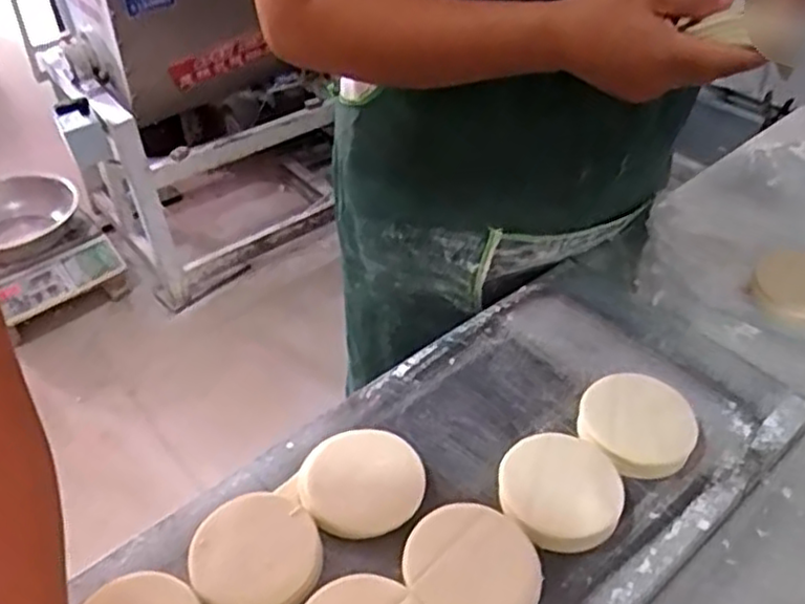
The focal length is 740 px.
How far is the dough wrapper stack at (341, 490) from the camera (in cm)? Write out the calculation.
Edge pixels: (403, 439), (320, 528)
Actual size ≈ 8.9 cm
Size in pixels = √((403 - 320)² + (528 - 439)²) = 122 px
Distance = focal length × actual size / size in pixels = 740 × 8.9 / 122 = 54.0 cm
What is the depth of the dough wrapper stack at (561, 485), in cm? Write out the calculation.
Edge pixels: (498, 492), (624, 492)
Actual size ≈ 9.0 cm
Size in pixels = 624 - 498 = 126 px
Distance = focal length × actual size / size in pixels = 740 × 9.0 / 126 = 52.9 cm
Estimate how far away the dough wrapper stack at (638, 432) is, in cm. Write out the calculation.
Edge pixels: (576, 425), (699, 425)
Actual size ≈ 9.4 cm
Size in pixels = 699 - 576 = 123 px
Distance = focal length × actual size / size in pixels = 740 × 9.4 / 123 = 56.6 cm
